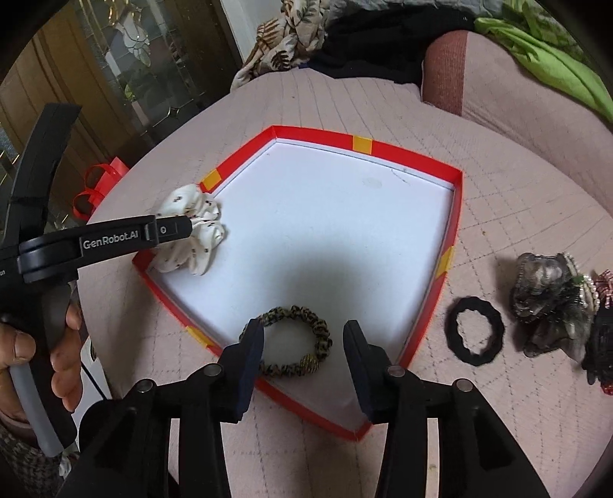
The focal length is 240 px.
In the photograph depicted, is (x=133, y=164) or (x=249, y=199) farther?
(x=133, y=164)

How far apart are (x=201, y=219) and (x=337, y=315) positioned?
14.9 centimetres

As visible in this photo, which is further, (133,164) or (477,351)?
(133,164)

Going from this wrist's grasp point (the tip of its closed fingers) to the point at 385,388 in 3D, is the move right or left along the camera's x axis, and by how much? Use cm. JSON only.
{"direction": "right", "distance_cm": 2.8}

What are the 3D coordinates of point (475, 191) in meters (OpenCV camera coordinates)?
(0.205, -0.086, 0.215)

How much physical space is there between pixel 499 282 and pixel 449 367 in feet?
0.31

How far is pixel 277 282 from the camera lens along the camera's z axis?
19.1cm

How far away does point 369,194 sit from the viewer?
0.23 meters

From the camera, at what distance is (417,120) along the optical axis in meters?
0.32

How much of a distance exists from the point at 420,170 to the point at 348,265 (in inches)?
5.92

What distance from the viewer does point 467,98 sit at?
0.980 ft

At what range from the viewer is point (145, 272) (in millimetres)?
218

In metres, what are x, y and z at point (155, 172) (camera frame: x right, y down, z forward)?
(-0.300, -0.189, 0.386)

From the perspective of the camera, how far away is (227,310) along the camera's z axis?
18.7cm

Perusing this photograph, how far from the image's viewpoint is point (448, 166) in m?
0.20

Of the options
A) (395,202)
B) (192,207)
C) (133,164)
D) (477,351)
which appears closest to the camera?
(477,351)

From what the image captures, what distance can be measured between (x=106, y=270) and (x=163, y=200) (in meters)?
0.14

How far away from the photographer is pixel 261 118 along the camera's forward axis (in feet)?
1.29

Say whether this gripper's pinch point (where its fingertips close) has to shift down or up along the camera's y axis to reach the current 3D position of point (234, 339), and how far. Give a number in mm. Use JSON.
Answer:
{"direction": "down", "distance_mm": 23}

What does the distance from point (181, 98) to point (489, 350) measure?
117.3 cm

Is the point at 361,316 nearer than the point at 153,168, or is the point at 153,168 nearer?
the point at 361,316

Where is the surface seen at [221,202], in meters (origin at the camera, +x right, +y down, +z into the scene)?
(-0.096, -0.073, 0.261)

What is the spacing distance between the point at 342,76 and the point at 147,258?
1.845 ft

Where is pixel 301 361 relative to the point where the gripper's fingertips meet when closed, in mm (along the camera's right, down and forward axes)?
(-2, 29, 21)

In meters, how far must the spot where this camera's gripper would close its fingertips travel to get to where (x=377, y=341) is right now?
0.06

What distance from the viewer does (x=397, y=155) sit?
0.769 feet

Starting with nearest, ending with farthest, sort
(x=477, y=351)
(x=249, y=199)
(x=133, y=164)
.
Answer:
(x=477, y=351) → (x=249, y=199) → (x=133, y=164)
